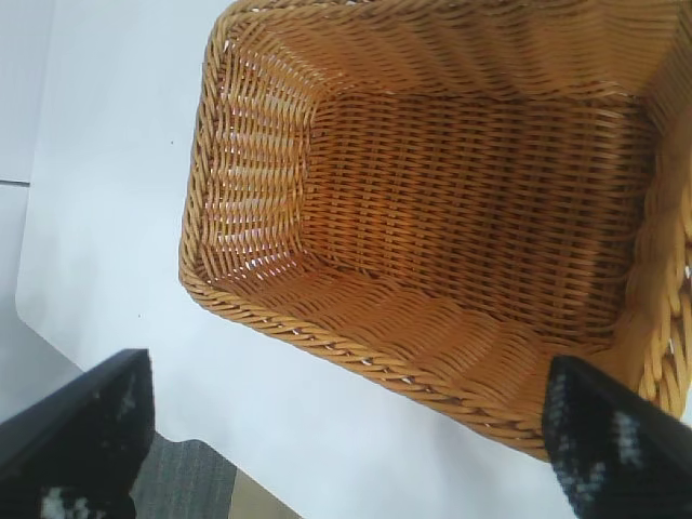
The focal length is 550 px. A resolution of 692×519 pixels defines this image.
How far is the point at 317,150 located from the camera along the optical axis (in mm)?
378

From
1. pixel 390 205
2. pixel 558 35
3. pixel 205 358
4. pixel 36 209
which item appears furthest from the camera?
pixel 36 209

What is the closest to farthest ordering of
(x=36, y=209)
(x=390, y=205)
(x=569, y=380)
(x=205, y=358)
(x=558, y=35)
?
1. (x=569, y=380)
2. (x=558, y=35)
3. (x=390, y=205)
4. (x=205, y=358)
5. (x=36, y=209)

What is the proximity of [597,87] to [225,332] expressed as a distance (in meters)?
0.330

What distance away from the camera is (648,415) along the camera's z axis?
0.092m

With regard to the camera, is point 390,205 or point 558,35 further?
point 390,205

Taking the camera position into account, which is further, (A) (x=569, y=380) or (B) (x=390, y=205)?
(B) (x=390, y=205)

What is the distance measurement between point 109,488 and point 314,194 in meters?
0.290

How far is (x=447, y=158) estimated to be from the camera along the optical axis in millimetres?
317

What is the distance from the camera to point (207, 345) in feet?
1.558

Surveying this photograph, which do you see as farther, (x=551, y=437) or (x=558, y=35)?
(x=558, y=35)

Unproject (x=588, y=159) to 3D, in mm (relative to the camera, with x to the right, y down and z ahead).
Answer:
(115, -43, 271)

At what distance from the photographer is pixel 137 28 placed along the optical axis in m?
0.541

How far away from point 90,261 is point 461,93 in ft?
1.502

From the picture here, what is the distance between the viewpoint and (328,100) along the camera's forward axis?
14.69 inches

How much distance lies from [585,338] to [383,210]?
0.451 feet

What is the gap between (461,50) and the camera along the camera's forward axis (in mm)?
267

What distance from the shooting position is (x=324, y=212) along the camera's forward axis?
1.225ft

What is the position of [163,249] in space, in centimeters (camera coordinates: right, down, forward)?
(-17.5, 0.1, 51.4)

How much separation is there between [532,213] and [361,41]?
4.99 inches

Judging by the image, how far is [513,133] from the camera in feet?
0.966

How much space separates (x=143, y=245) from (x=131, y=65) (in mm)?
180

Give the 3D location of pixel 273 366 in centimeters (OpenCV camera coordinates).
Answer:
(-6.0, 9.0, 42.3)
